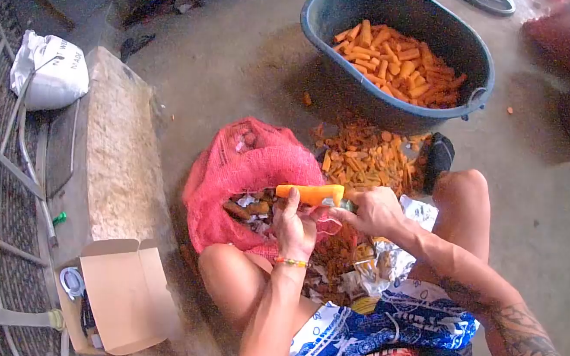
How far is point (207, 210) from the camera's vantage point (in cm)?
75.8

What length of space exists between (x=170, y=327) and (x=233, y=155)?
1.871 ft

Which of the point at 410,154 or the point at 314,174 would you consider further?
the point at 410,154

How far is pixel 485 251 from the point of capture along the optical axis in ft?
1.24

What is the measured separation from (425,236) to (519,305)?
214mm

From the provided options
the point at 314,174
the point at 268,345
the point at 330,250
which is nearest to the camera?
the point at 268,345

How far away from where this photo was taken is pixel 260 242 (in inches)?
31.61

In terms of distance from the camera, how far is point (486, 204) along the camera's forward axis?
0.40 meters

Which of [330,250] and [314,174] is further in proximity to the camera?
[330,250]

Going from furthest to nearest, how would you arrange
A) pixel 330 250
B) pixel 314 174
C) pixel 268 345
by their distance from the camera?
pixel 330 250, pixel 314 174, pixel 268 345

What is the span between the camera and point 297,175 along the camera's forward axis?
0.71 metres

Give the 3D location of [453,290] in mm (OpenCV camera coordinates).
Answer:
(278, 185, 346)

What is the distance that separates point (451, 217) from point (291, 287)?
32.9 cm

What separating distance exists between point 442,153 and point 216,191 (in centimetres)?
79.3

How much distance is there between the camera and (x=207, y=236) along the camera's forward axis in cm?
75.0

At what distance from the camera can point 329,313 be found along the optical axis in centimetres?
50.5

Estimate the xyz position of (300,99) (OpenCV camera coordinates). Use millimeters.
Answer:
(59, -325, 1058)

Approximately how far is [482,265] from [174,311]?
814 mm

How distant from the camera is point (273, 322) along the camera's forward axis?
1.313 ft

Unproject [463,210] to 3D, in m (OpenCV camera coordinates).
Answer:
(0.323, 0.053, 0.401)

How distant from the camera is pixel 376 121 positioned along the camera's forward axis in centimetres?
95.1

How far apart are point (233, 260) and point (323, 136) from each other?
2.089 ft
